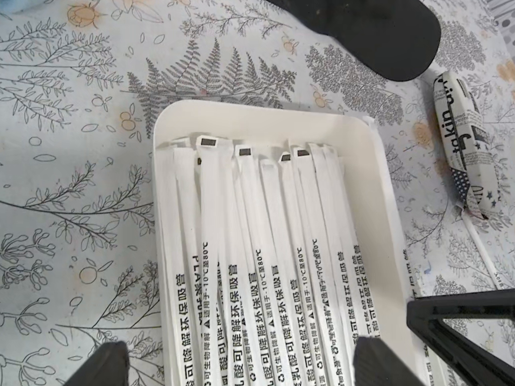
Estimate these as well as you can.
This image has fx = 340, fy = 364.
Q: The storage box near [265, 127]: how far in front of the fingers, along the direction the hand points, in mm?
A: About 175mm, forward only.
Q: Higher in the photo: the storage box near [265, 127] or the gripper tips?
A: The storage box near [265, 127] is higher in the photo.
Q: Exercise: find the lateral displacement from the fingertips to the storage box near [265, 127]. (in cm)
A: Roughly 2.2cm right for the storage box near [265, 127].
